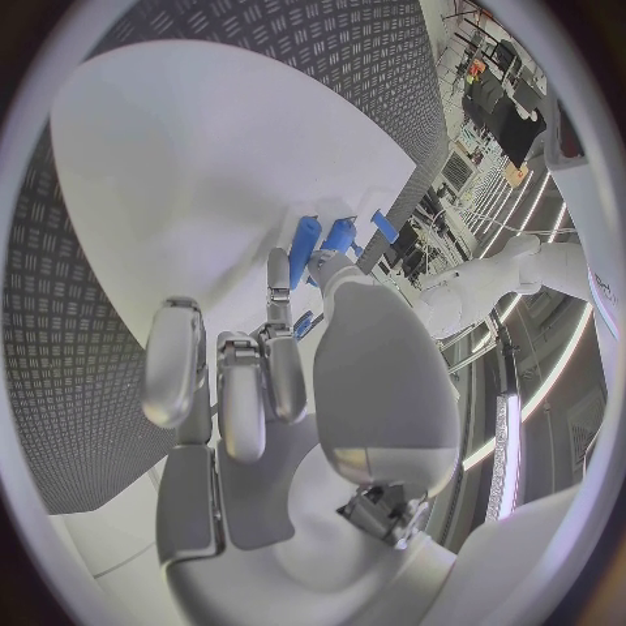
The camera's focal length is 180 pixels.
Relative to the surface at <251, 232>, how far back does the surface at <351, 219> sit? Give it in inches.
1.7 inches

Relative to the surface at <288, 201>, how far back does the surface at <367, 224> sit? Give it in inches.
5.8 inches

Relative to the surface at <158, 244>, how far back does the surface at <314, 301> sit? Give it in inches.
12.0 inches

The surface at <351, 219> from the surface at <158, 244>, distance? Give it in inches.
5.6 inches

Check whether the distance from the camera to the surface at <232, 154> is below 1 inch. Return a boolean.
False

